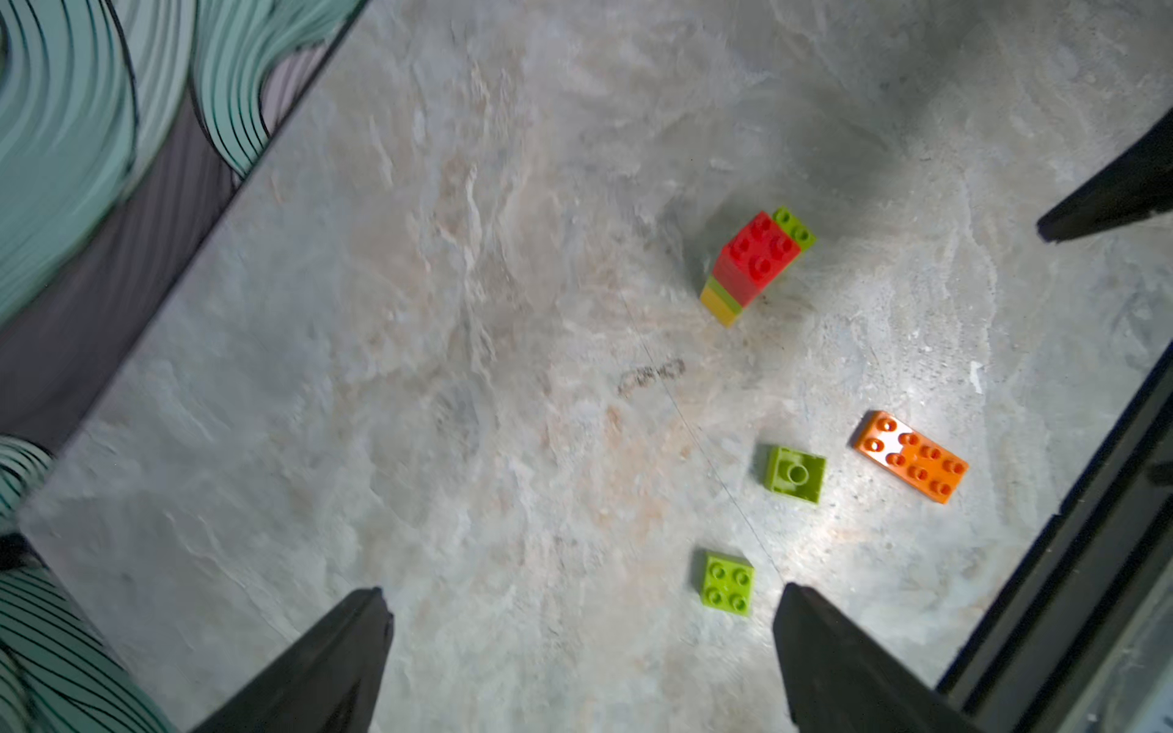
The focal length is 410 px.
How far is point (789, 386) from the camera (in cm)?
31.6
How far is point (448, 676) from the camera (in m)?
0.337
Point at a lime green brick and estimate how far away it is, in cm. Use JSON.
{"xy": [727, 591], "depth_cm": 29.6}
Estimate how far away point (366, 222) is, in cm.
39.1
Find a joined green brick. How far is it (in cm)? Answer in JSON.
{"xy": [796, 469], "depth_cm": 29.9}
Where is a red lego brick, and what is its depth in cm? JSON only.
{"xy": [759, 253], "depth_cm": 23.5}
